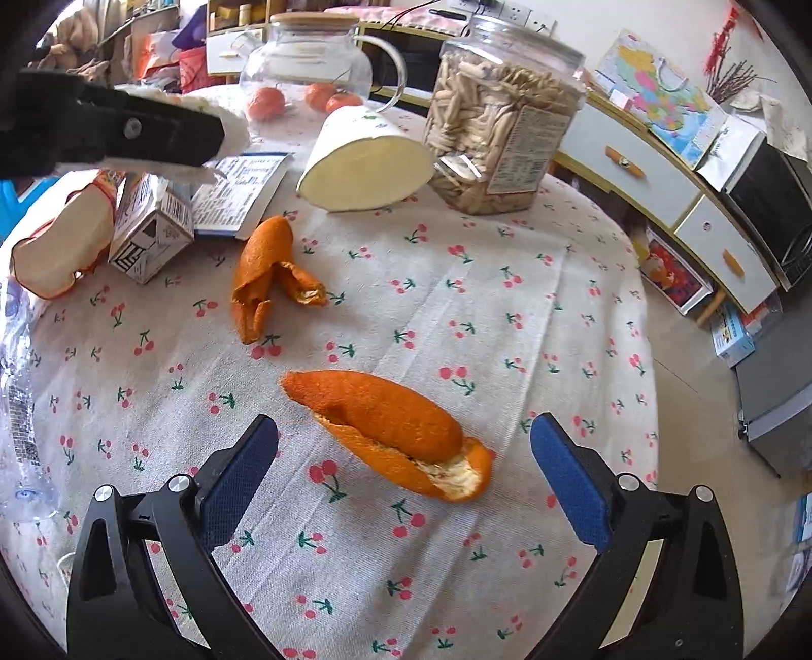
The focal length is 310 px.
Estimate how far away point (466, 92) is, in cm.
16.5
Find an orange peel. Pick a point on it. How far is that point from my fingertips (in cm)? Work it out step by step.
Where the fingertips would meet: pixel (408, 418), depth ≈ 12.9 cm
Orange peel: pixel (399, 431), depth ≈ 11.6 cm
Forward = object depth − fingertip depth = 11.6 − 12.9 = -1.3 cm
Right of the fingertips ≈ -0.4 cm
Down from the fingertips ≈ 0.2 cm
Total distance = √(forward² + right² + down²) = √((-1.3)² + (-0.4)² + 0.2²) = 1.4 cm
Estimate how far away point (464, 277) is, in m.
0.186
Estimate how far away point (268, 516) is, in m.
0.102
